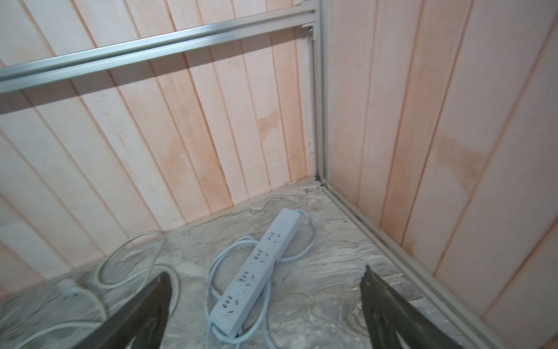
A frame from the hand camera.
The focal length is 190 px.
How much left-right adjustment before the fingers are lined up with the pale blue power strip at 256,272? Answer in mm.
left by 21
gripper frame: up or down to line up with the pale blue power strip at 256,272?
down
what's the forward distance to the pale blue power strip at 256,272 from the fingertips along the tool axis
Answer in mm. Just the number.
161
